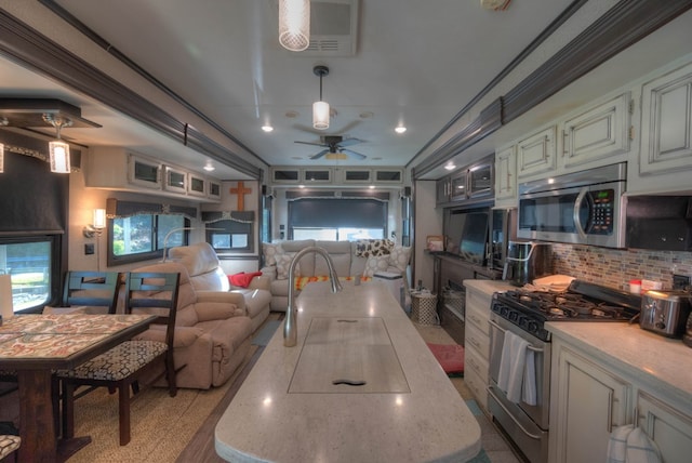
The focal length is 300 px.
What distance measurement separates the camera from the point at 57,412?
1.93 m

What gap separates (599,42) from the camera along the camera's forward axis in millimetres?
1339

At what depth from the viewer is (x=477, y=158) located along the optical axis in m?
3.25

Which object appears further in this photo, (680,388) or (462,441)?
(680,388)

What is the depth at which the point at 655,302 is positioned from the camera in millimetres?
1418

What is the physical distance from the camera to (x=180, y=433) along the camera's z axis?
2.07 metres

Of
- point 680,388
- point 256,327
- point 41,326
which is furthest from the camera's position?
point 256,327

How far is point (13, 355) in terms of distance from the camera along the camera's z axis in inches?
56.6

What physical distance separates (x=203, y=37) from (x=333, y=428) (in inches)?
85.3

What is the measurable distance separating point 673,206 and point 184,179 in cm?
457

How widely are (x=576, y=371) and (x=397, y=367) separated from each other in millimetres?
978

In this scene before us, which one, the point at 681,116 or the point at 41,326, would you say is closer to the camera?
the point at 681,116

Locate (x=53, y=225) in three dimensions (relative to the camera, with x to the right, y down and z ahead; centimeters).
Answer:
(-255, -5, 259)

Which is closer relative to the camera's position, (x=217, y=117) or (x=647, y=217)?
(x=647, y=217)

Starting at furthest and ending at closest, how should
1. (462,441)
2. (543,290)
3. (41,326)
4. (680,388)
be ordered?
(543,290) → (41,326) → (680,388) → (462,441)

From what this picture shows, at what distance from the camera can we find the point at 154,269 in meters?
2.71

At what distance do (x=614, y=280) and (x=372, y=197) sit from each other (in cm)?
501

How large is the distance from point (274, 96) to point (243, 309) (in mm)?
2261

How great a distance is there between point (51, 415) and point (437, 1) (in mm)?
3005

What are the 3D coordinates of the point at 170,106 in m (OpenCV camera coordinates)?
(-1.54, -1.10, 2.60)

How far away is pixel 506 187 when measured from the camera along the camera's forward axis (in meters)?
2.61

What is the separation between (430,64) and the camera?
2082mm

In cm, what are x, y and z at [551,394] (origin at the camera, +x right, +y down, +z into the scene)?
(110, 87, 159)
